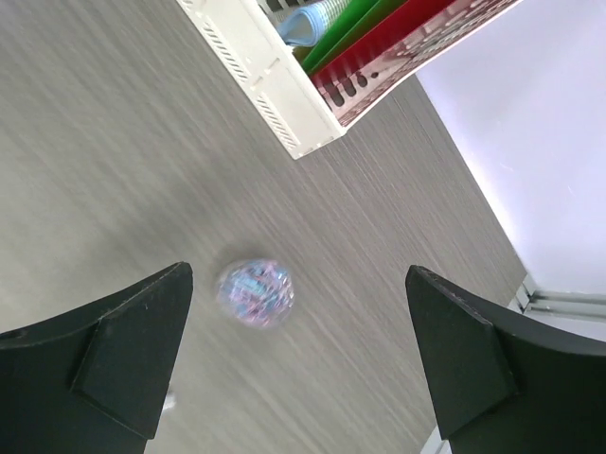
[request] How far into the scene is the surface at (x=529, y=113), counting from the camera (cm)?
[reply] 45
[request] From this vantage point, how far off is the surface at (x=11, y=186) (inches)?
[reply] 11
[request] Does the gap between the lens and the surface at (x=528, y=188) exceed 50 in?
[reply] nope
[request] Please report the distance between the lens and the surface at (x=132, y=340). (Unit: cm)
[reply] 10
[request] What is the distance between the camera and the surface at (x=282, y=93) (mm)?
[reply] 334
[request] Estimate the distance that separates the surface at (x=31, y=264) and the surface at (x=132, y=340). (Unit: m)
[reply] 0.24
